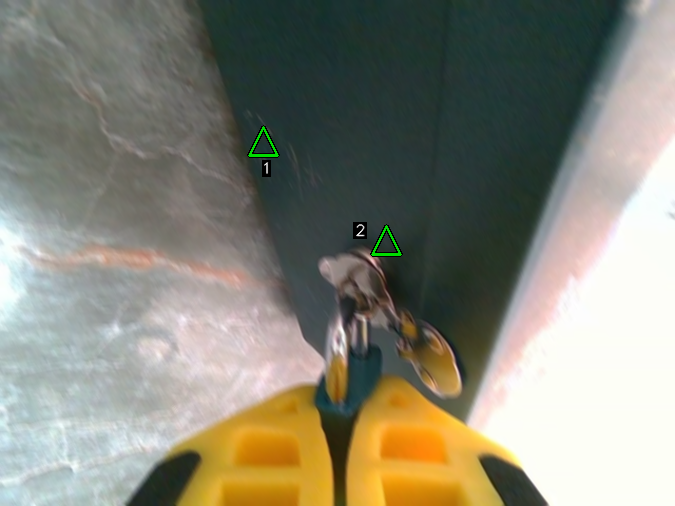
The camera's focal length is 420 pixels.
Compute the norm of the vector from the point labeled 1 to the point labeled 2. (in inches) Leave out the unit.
1.6
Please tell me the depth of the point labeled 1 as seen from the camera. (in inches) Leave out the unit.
3.9
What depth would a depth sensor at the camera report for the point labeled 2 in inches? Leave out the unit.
3.3
